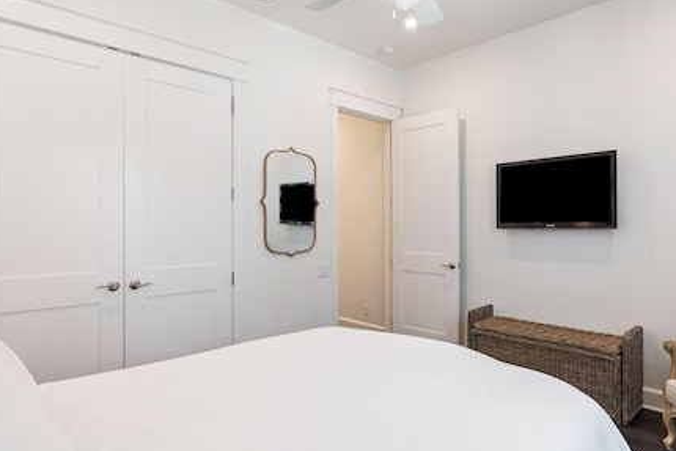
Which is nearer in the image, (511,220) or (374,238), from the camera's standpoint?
(511,220)

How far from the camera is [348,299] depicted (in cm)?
524

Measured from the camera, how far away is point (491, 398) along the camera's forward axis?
4.24 ft

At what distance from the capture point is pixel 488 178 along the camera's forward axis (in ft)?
12.3

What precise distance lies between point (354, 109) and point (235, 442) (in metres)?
3.36

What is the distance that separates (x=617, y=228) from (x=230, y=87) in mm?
2984

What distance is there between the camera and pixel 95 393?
4.75ft

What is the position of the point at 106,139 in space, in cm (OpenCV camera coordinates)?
(-136, -51, 266)

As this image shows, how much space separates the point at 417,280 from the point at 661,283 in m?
1.95

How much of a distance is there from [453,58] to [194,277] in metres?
2.97

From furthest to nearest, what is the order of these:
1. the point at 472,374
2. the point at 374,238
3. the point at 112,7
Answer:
the point at 374,238
the point at 112,7
the point at 472,374

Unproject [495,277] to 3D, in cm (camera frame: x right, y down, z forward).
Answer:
(139, 46, 366)

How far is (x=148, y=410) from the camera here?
1.30 m

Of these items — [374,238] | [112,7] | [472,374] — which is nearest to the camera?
[472,374]

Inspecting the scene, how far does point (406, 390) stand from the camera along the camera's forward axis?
139cm

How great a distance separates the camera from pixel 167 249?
290 cm

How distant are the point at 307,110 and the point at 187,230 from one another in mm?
1415

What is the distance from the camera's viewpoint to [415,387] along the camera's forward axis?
4.63 feet

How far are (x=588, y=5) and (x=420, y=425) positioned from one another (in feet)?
10.9

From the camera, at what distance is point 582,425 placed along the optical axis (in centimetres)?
118

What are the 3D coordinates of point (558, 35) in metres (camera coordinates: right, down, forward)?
(1.74, -1.49, 3.26)

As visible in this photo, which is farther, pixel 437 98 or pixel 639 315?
pixel 437 98

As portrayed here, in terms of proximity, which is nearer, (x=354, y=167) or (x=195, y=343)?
(x=195, y=343)
